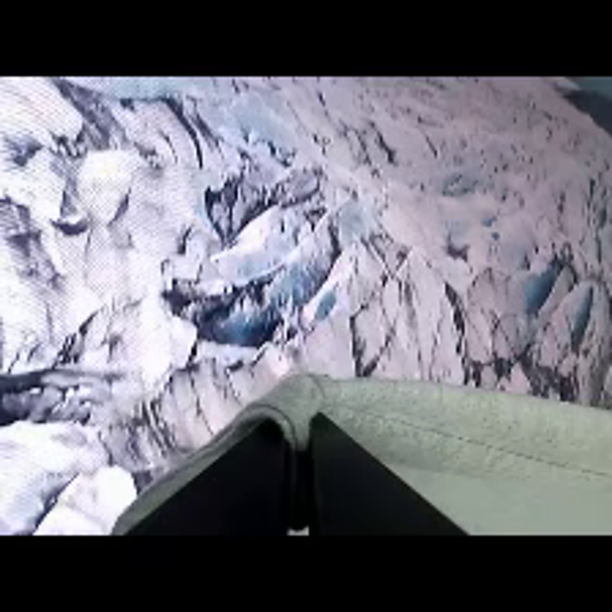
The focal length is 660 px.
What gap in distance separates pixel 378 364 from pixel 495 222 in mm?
140

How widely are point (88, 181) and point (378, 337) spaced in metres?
0.174

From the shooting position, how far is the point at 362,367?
1.176 feet

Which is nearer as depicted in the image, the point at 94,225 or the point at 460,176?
the point at 94,225

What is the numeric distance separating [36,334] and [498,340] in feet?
0.923

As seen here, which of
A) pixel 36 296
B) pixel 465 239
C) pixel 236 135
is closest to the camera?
pixel 36 296

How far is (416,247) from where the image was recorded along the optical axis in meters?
0.390

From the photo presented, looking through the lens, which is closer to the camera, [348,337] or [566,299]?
[348,337]

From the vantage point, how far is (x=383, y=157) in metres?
0.382

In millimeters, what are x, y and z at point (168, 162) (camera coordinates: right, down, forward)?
(-56, -72, 307)

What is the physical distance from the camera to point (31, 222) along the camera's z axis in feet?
0.894

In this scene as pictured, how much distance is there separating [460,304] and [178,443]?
0.656 feet

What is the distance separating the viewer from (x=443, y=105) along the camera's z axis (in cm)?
41.3

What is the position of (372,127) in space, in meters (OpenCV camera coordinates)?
(0.050, -0.110, 0.379)

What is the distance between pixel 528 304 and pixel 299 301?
0.183 metres

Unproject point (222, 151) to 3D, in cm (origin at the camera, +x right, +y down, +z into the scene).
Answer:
(-3.2, -8.2, 32.4)

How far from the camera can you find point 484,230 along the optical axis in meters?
0.423

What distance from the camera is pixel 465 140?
0.421 meters

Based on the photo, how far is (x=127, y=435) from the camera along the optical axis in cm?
28.5

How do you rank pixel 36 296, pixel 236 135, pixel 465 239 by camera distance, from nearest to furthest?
pixel 36 296 < pixel 236 135 < pixel 465 239

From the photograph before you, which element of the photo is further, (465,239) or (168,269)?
(465,239)

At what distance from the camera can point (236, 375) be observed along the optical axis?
317mm

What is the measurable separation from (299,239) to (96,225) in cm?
10.7
